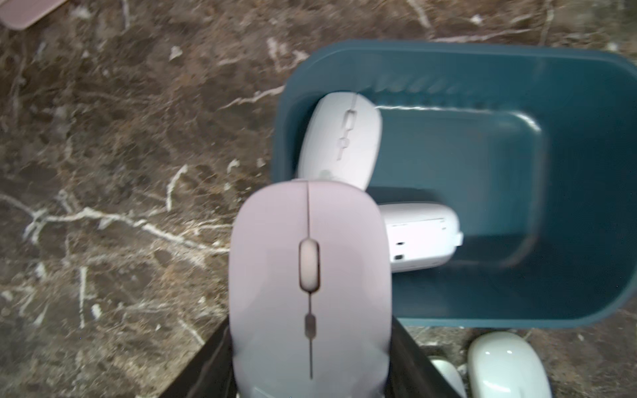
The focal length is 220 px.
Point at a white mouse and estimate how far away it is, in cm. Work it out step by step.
Position in the image: (341, 141)
Opposite edges: (306, 131), (379, 145)
Size in the image = sqrt((379 - 306)^2 + (145 - 131)^2) = 74 px
True size ≈ 6.0 cm
Distance = focal length * true size / size in the image = 220 * 6.0 / 74 = 17.8 cm
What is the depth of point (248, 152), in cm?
20.0
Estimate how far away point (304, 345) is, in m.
0.07
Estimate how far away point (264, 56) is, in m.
0.19
